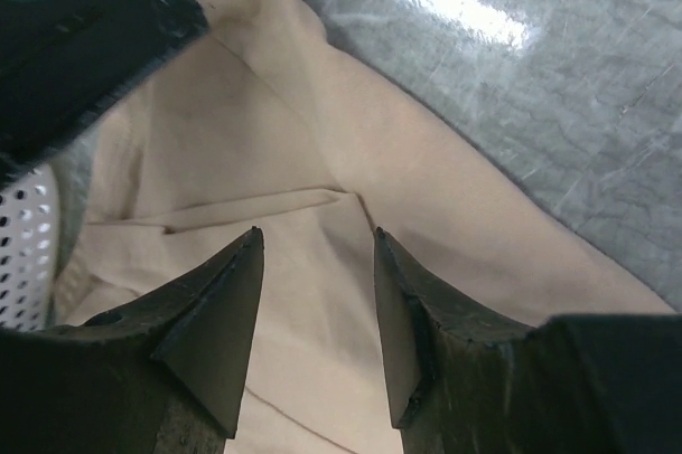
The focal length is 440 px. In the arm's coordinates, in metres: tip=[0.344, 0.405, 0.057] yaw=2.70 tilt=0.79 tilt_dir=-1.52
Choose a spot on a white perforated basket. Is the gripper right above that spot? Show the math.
White perforated basket: at (11, 227)
Going straight down, the gripper lands at: (355, 216)
Gap right in the picture ≈ -0.180 m
Gap up in the picture ≈ -0.020 m
Picture right, in the arm's axes = (cos(yaw), sin(yaw)) = (cos(2.70), sin(2.70)) = (-0.904, 0.427)
Picture up, in the arm's axes = (-sin(yaw), cos(yaw)) = (-0.427, -0.904)
Move = gap right × picture right + gap up × picture up = -0.180 × (-0.904, 0.427) + (-0.020) × (-0.427, -0.904) = (0.171, -0.059) m
Target = tip + move = (0.344, 0.405) + (0.171, -0.059) = (0.515, 0.346) m
Distance to move = √(0.171² + (-0.059)²) = 0.181 m
Lined up (within 0.02 m)? 0.181 ≥ 0.02, so no
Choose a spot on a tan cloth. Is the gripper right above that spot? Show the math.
Tan cloth: at (264, 129)
Going straight down, the gripper lands at: (355, 216)
Gap right in the picture ≈ -0.044 m
Gap up in the picture ≈ 0.034 m
Picture right, in the arm's axes = (cos(yaw), sin(yaw)) = (cos(2.70), sin(2.70)) = (-0.904, 0.427)
Picture up, in the arm's axes = (-sin(yaw), cos(yaw)) = (-0.427, -0.904)
Move = gap right × picture right + gap up × picture up = -0.044 × (-0.904, 0.427) + 0.034 × (-0.427, -0.904) = (0.025, -0.050) m
Target = tip + move = (0.344, 0.405) + (0.025, -0.050) = (0.369, 0.355) m
Distance to move = √(0.025² + (-0.050)²) = 0.056 m
Lined up (within 0.02 m)? 0.056 ≥ 0.02, so no
